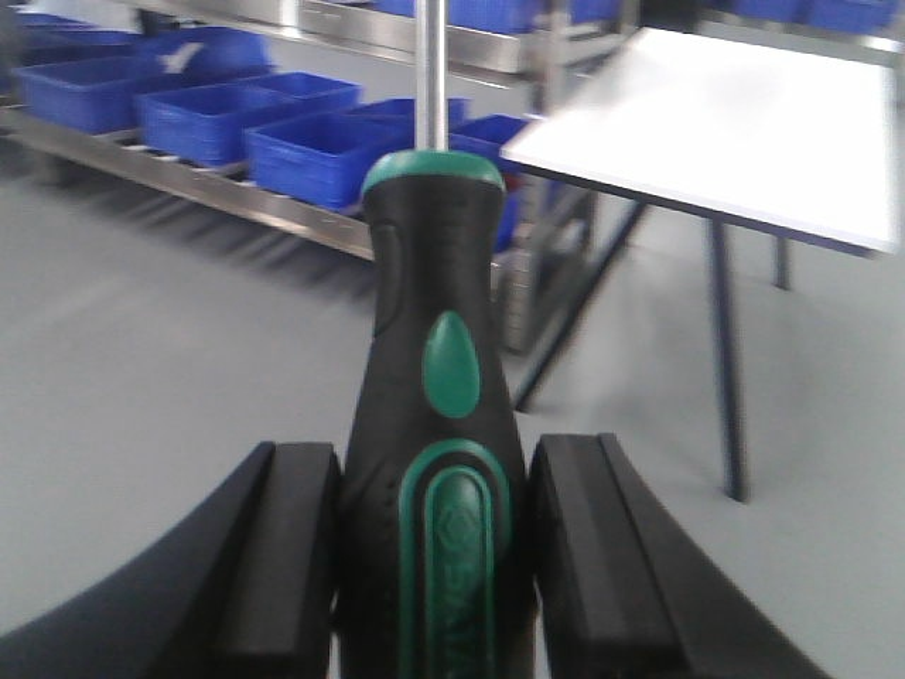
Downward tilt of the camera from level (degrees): 38
